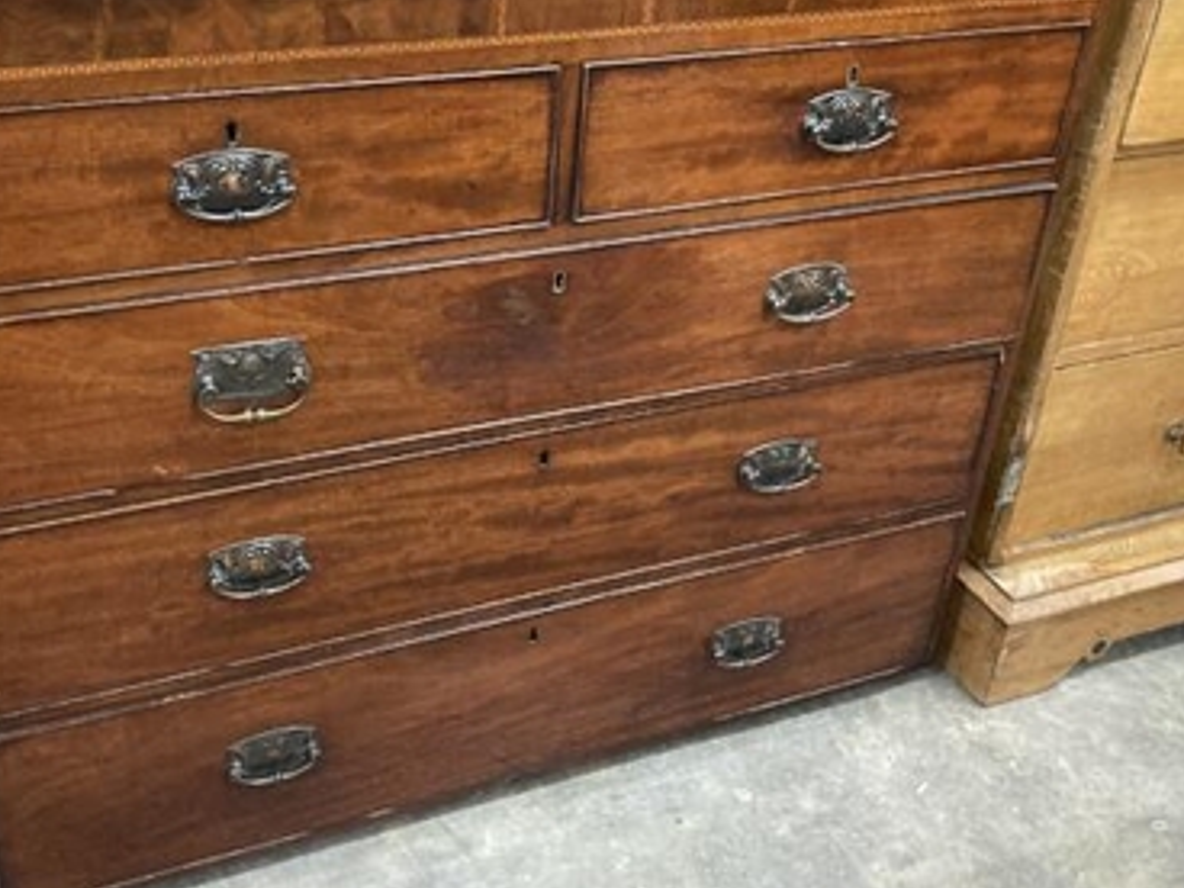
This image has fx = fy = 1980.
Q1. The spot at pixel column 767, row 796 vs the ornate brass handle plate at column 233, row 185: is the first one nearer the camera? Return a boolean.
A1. False

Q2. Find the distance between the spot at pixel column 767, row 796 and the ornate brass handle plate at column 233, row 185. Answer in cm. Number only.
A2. 92.3

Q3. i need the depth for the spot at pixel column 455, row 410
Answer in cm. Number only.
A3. 176.9

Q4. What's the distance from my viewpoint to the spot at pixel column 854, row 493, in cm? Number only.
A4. 204.0

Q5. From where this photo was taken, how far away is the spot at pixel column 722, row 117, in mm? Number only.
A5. 1728

